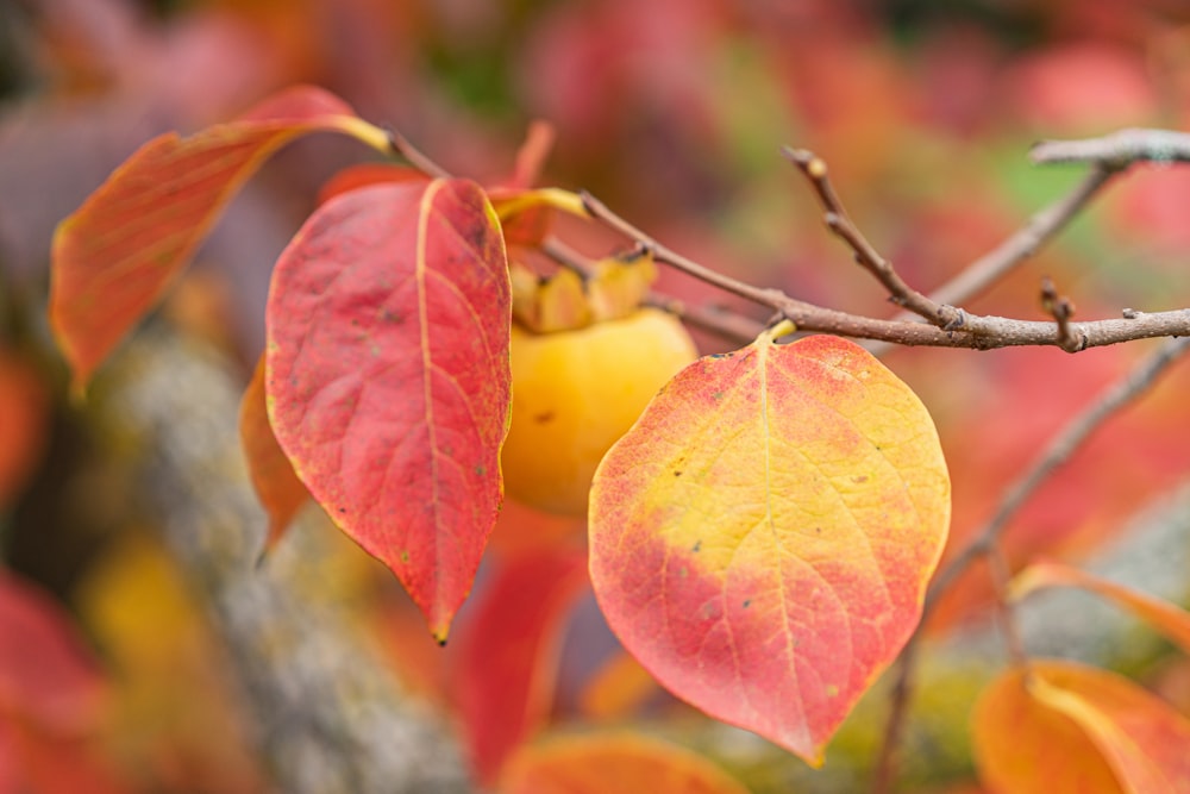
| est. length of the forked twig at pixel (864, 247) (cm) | 4.8 |
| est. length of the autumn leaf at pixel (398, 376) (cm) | 9.0 |
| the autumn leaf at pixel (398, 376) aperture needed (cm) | 4.8 |
